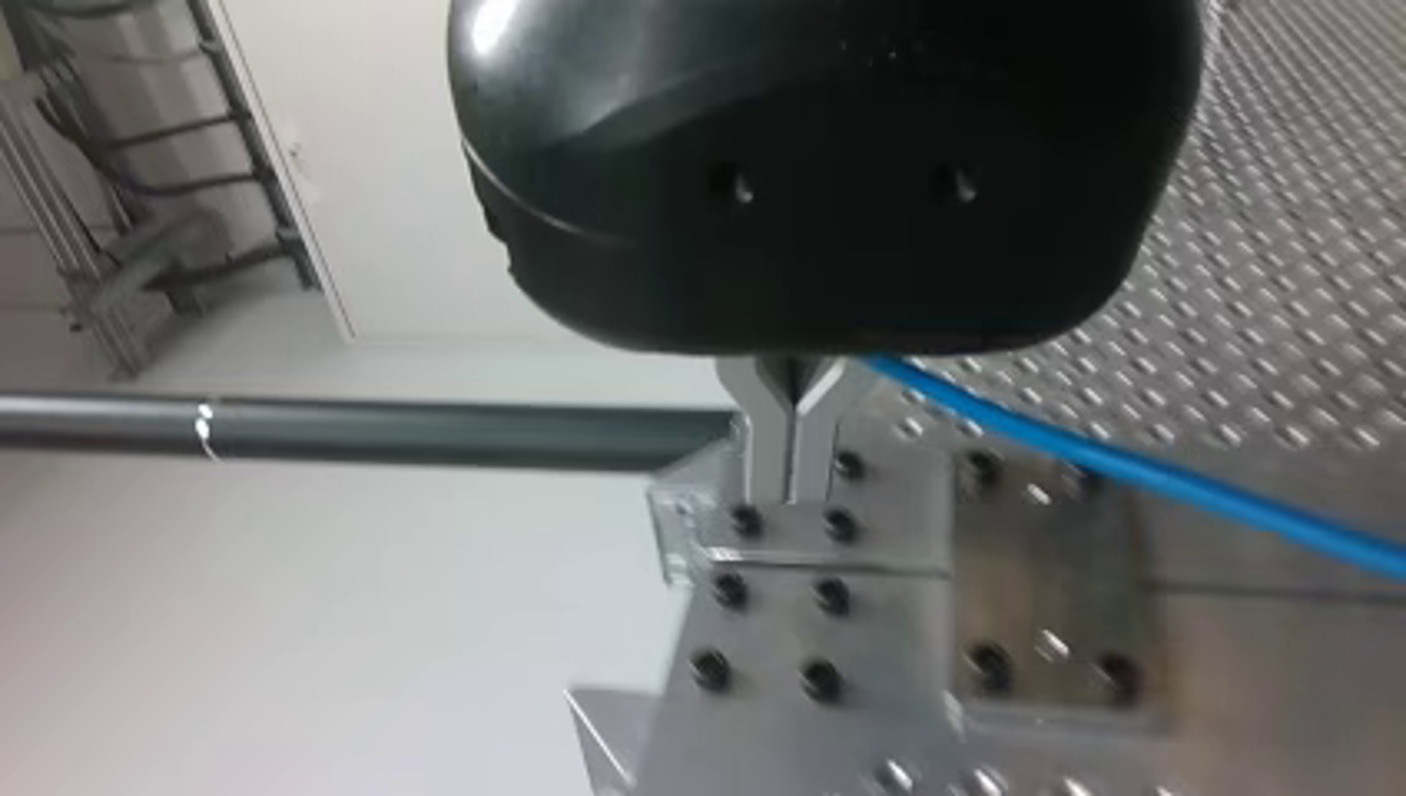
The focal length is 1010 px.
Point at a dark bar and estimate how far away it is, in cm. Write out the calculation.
Location: (538, 439)
Edge pixels: (365, 461), (366, 401)
Size in pixels = sqrt((366 - 365)^2 + (461 - 401)^2) = 60 px
True size ≈ 2.7 cm
Depth = focal length * true size / size in pixels = 1010 * 2.7 / 60 = 45.5 cm
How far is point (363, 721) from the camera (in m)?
1.17
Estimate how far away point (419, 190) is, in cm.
162.2
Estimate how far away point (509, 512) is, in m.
1.44
